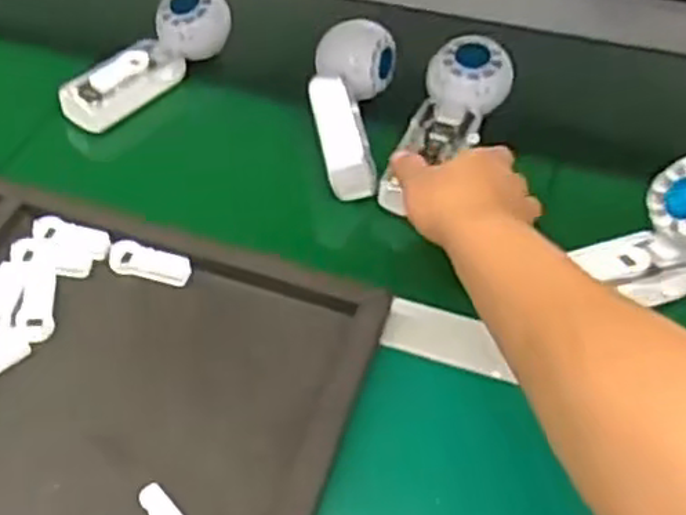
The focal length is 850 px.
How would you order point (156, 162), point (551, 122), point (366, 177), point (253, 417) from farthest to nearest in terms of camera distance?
point (551, 122)
point (156, 162)
point (366, 177)
point (253, 417)

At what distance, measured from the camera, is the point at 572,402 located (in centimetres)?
39.4

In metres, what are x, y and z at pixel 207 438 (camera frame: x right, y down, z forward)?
(-0.079, 0.105, 0.490)

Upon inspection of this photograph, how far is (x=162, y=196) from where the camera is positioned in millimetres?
705

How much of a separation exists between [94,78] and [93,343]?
9.90 inches

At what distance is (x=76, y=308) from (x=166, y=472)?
13.6 centimetres

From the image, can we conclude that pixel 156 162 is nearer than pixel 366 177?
No

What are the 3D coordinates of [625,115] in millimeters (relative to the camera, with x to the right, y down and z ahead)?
(231, -120, 780)

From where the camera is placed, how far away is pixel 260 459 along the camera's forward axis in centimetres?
48.2

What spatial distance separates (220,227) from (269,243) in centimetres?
4.4

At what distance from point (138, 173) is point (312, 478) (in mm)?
335

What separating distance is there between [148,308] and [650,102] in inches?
18.42

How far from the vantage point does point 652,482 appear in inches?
13.46

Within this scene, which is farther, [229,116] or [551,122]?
[551,122]

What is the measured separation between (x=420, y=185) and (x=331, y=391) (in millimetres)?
158

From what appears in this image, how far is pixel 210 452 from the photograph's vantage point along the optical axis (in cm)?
48.4

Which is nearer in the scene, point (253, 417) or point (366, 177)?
point (253, 417)

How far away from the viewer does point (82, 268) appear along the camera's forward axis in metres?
0.563

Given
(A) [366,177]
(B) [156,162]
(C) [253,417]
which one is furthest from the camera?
(B) [156,162]

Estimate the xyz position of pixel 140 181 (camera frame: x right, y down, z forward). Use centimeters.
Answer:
(-17.1, -6.4, 70.2)

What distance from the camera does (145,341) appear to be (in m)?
0.534

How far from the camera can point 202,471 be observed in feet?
1.561

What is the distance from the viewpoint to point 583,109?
79.1cm
